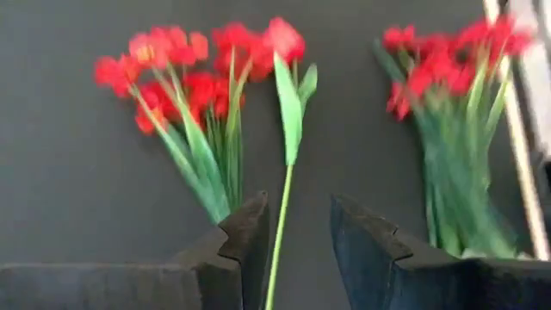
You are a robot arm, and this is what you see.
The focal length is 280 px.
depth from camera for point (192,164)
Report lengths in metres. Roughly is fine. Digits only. 0.22
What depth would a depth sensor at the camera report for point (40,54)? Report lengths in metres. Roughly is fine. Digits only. 0.23
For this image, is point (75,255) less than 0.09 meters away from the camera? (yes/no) No.
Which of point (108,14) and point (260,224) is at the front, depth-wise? point (260,224)
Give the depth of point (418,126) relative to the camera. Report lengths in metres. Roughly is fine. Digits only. 0.29
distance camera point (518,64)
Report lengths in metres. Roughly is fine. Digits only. 0.35
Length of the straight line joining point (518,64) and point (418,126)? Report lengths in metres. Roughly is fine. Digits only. 0.19
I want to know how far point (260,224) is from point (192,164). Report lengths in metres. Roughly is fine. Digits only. 0.16
